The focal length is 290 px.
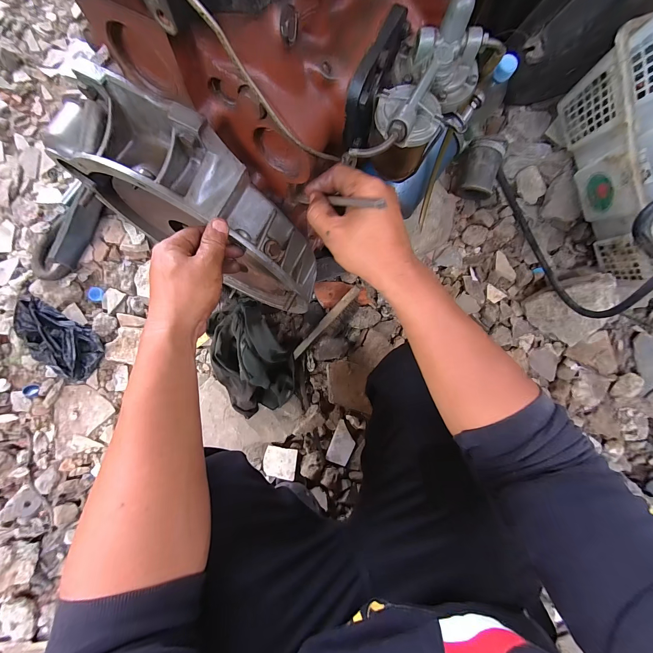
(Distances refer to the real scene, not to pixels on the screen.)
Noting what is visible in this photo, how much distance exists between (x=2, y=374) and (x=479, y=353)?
1.021m

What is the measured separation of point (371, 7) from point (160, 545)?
47.7 centimetres

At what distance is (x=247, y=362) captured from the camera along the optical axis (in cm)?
57.9

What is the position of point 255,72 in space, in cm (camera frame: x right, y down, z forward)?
(-5.7, -20.4, 23.2)

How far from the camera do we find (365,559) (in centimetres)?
30.1

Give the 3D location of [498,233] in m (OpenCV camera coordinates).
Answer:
(0.422, -0.228, 0.711)

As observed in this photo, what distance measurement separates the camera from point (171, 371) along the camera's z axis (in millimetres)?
235

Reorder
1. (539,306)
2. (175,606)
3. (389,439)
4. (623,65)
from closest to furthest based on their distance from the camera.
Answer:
(175,606), (389,439), (623,65), (539,306)

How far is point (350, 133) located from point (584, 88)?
571 mm

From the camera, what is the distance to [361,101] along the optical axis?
270mm

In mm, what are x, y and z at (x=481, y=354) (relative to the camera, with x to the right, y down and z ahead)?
(131, 24, 245)

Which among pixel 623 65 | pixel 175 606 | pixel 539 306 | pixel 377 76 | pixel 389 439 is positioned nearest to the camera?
pixel 175 606

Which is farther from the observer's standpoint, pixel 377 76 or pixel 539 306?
pixel 539 306

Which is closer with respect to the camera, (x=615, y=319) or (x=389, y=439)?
(x=389, y=439)

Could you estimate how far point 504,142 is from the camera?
63.9 cm

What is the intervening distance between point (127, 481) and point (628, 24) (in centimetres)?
86.0

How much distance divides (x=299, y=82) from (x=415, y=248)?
12.50 inches

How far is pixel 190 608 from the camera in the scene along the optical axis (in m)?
0.213

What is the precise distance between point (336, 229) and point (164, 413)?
0.205 m

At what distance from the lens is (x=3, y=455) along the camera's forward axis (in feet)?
2.161

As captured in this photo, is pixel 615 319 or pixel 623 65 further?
pixel 615 319

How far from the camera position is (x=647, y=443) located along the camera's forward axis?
2.136 ft

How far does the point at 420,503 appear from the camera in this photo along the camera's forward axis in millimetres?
319
